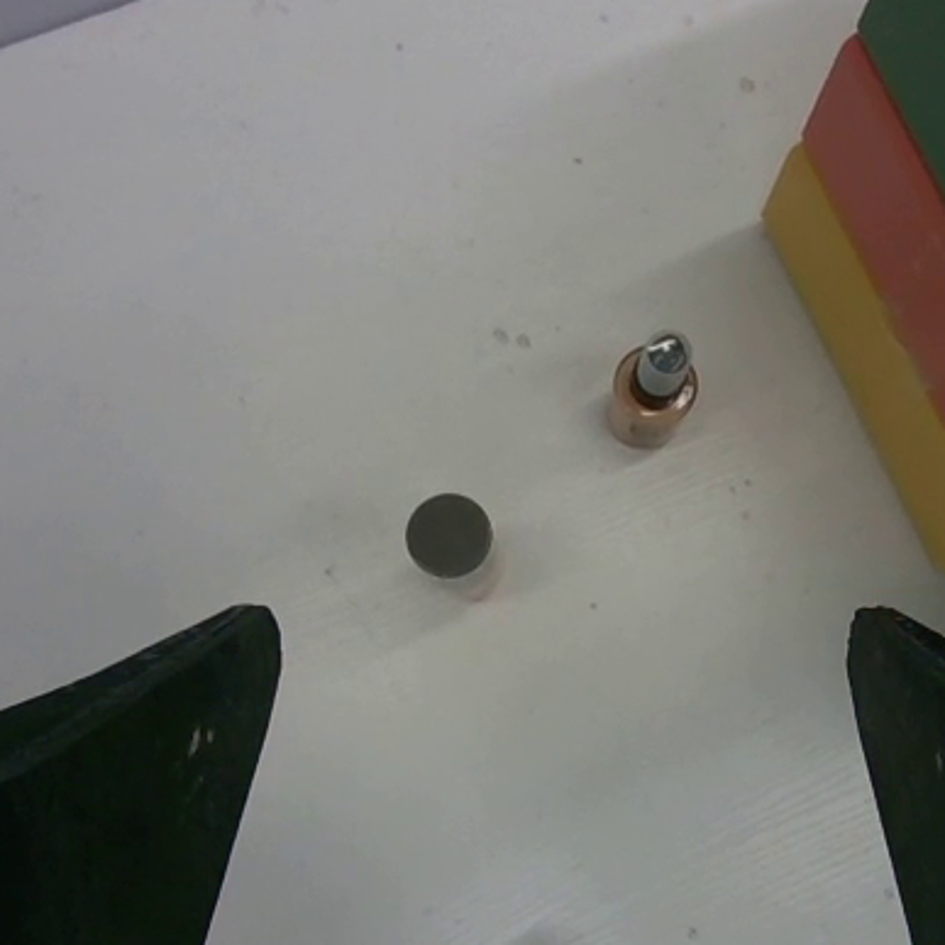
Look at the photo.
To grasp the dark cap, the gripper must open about 3.0 cm.
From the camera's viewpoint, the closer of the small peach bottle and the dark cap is the dark cap.
